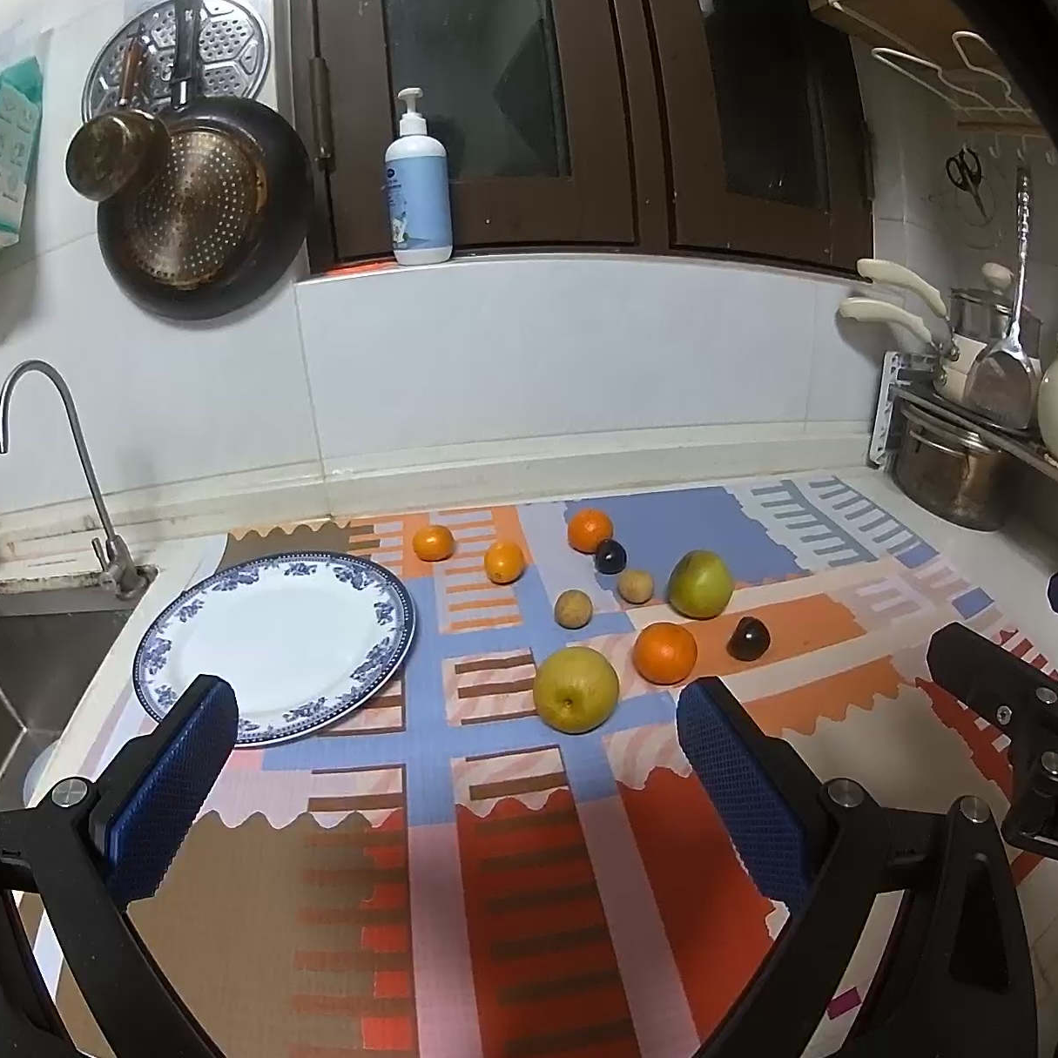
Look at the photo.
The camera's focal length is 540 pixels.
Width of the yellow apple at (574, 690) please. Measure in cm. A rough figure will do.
roughly 5 cm

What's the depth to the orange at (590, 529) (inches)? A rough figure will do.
Close to 17 in.

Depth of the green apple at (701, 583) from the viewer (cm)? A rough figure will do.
34 cm, roughly.

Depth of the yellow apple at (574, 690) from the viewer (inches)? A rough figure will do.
Somewhere near 11 in.

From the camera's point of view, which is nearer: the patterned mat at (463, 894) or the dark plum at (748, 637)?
The patterned mat is closer.

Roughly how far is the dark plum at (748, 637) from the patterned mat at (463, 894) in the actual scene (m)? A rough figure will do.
The distance is about 0.24 m.

